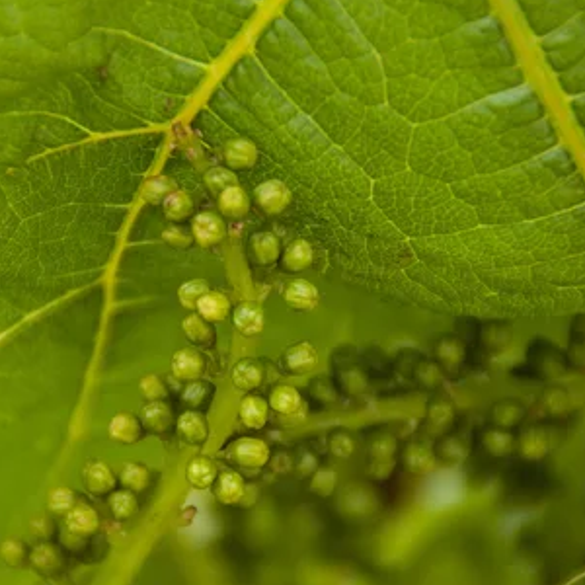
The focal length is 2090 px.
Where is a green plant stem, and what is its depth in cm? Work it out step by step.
Pixel: (357, 416)
Opposite edges: (273, 437), (428, 400)
Span in pixels = √((428 − 273)² + (437 − 400)²) = 159 px
Real span ≈ 1.3 cm
Depth = focal length × real span ÷ span in pixels = 2090 × 1.3 ÷ 159 = 17.1 cm
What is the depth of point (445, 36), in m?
0.146
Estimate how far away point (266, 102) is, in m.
0.153
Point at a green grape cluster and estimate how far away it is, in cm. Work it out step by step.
Pixel: (238, 312)
Opposite edges: (219, 500), (238, 141)
Span in pixels = √((238 − 219)² + (500 − 141)²) = 360 px
Real span ≈ 2.7 cm
Depth = focal length × real span ÷ span in pixels = 2090 × 2.7 ÷ 360 = 15.7 cm
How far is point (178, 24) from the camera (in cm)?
14.9
